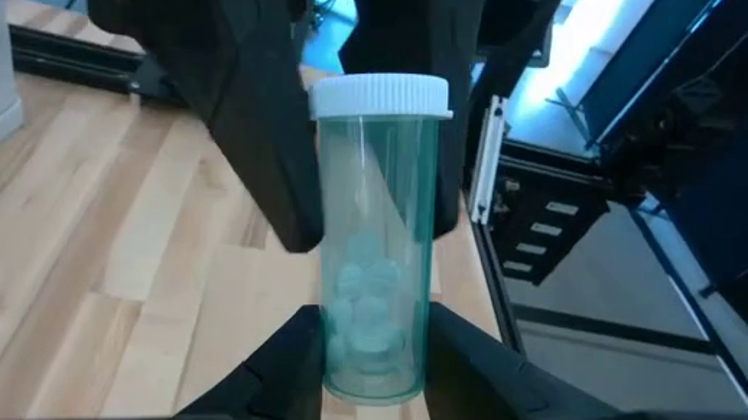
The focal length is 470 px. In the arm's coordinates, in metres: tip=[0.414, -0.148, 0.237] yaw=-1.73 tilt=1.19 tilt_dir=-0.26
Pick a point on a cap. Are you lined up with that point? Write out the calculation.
Cap: at (380, 100)
Spot straight below the gripper: (366, 327)
Error right in the image ≈ -0.013 m (measured parallel to the ground, though from here the point appears right of the landing spot)
Error up in the image ≈ 0.008 m
Image right, in the arm's axes = (cos(yaw), sin(yaw)) = (cos(-1.73), sin(-1.73)) = (-0.159, -0.987)
Image up, in the arm's axes = (-sin(yaw), cos(yaw)) = (0.987, -0.159)
Move = error right * image right + error up * image up = -0.013 * (-0.159, -0.987) + 0.008 * (0.987, -0.159) = (0.010, 0.012) m
Target = tip + move = (0.414, -0.148) + (0.010, 0.012) = (0.424, -0.136) m
Distance to move = sqrt(0.010^2 + 0.012^2) = 0.016 m
Lined up (within 0.02 m)? 0.016 < 0.02, so yes
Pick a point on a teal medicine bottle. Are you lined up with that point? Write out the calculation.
Teal medicine bottle: at (371, 256)
Spot straight below the gripper: (366, 327)
Error right in the image ≈ -0.008 m
Error up in the image ≈ -0.003 m
Image right, in the arm's axes = (cos(yaw), sin(yaw)) = (cos(-1.73), sin(-1.73)) = (-0.159, -0.987)
Image up, in the arm's axes = (-sin(yaw), cos(yaw)) = (0.987, -0.159)
Move = error right * image right + error up * image up = -0.008 * (-0.159, -0.987) + (-0.003) * (0.987, -0.159) = (-0.002, 0.008) m
Target = tip + move = (0.414, -0.148) + (-0.002, 0.008) = (0.412, -0.140) m
Distance to move = sqrt((-0.002)^2 + 0.008^2) = 0.008 m
Lined up (within 0.02 m)? 0.008 < 0.02, so yes
